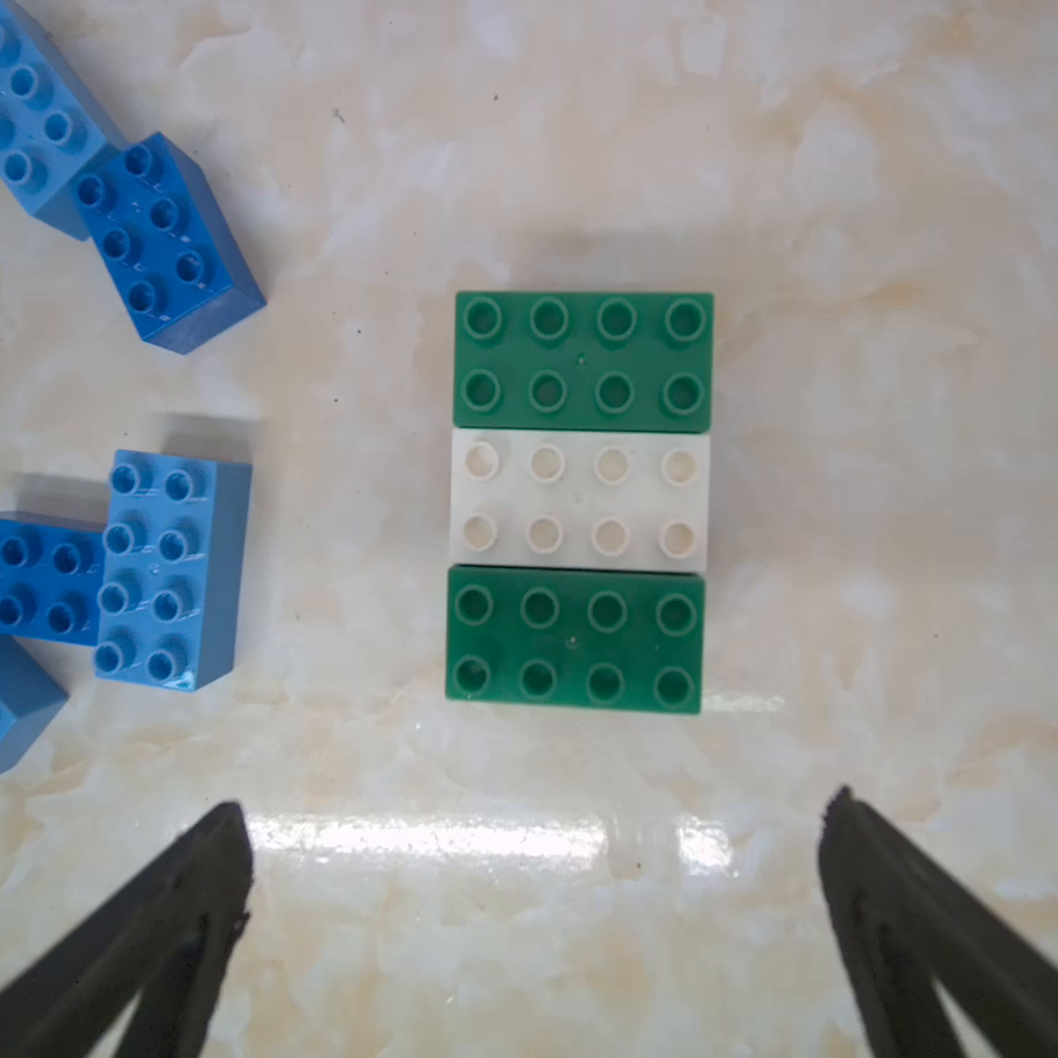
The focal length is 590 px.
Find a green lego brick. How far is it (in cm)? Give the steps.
Location: (561, 361)
Endpoints: (454, 359), (711, 363)
Apparent span = √((711 - 454)² + (363 - 359)²) = 257 px
Actual span ≈ 6.3 cm
Distance from the camera = focal length · actual span / apparent span = 590 · 6.3 / 257 = 14.5 cm
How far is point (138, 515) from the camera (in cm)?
17.2
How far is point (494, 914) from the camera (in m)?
0.188
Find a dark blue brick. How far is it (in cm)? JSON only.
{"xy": [155, 222], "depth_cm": 16.7}
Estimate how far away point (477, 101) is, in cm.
18.5
